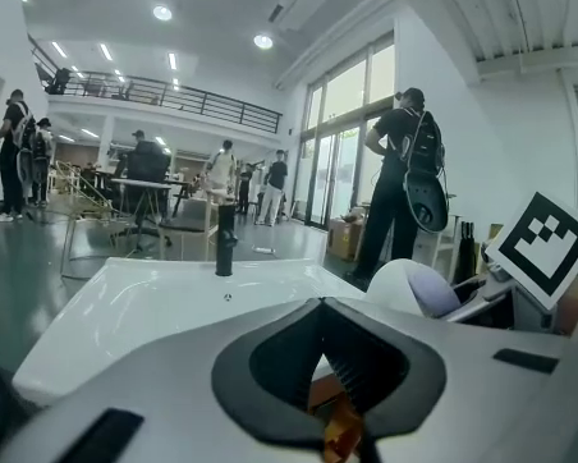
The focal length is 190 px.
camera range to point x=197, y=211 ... 11 ft
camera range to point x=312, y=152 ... 16 ft
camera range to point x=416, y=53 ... 6 ft
